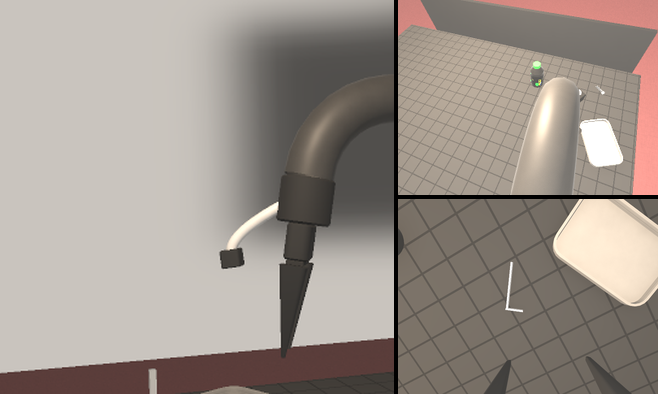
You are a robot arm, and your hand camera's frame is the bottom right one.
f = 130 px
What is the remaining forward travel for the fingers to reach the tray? 4.7 inches
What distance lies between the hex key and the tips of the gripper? 5.3 inches
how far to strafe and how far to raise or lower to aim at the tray Right by 4.5 inches; up by 4.0 inches
